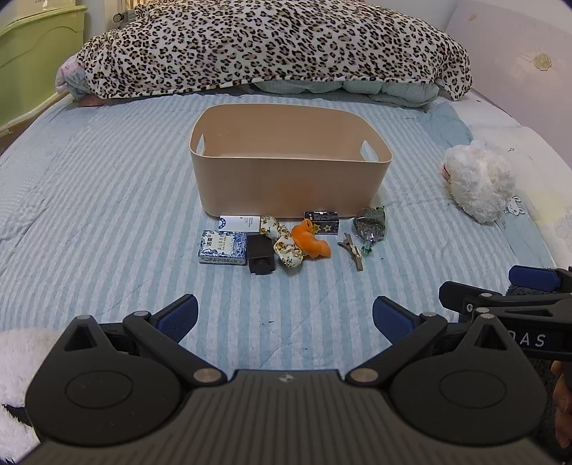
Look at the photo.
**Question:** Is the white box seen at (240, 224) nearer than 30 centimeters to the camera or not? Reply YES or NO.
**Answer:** NO

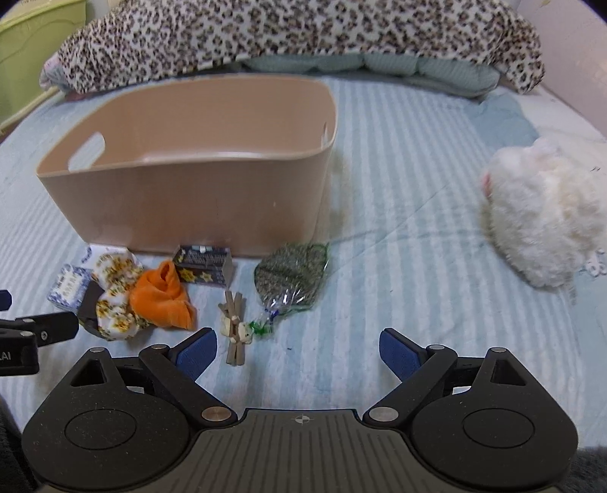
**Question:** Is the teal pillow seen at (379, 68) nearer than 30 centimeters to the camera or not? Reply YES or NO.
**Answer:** NO

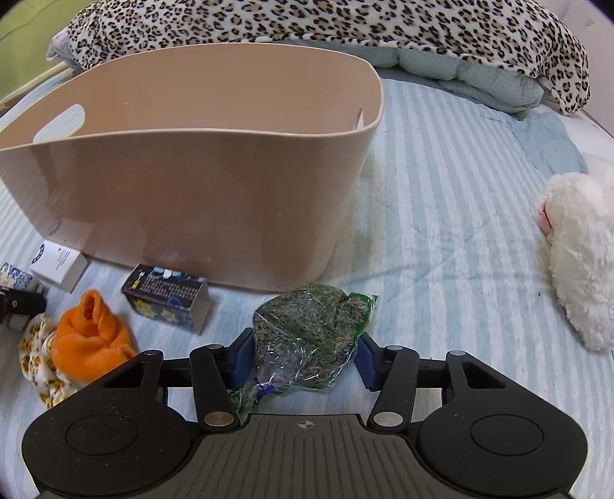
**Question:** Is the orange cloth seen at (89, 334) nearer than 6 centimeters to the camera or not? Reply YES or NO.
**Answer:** NO

